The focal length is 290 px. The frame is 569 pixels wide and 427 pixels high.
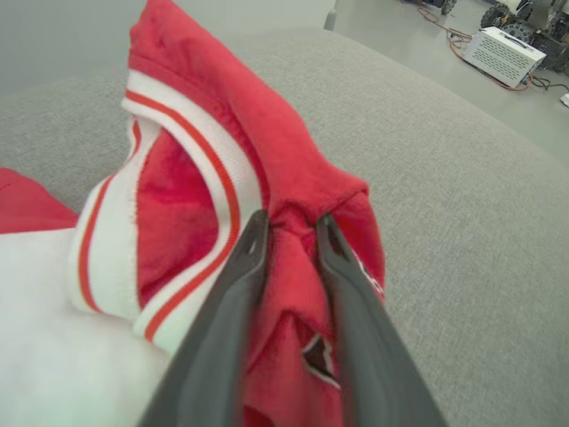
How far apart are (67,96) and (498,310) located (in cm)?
35.1

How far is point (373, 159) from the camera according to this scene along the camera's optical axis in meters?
0.245

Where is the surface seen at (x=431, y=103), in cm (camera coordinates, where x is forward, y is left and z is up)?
(34.6, -17.7, 13.3)

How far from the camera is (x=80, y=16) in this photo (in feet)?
1.422

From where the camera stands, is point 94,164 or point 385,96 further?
point 385,96

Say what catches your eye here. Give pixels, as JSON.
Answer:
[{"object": "garment", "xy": [186, 237]}, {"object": "white box", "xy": [503, 56]}]

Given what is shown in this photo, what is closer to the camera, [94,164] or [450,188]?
[94,164]

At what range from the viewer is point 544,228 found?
0.258 m

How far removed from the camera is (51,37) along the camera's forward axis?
1.386 ft

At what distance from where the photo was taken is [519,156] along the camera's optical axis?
327mm

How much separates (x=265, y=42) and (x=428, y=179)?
261 millimetres

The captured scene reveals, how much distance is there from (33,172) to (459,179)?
321 mm

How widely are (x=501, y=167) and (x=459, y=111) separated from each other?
98 mm

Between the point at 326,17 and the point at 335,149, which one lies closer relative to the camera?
the point at 335,149

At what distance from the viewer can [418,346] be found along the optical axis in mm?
159

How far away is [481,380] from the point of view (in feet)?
0.525

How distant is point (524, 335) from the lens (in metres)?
0.186

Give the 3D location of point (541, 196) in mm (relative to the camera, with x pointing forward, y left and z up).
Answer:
(289, -260, 18)
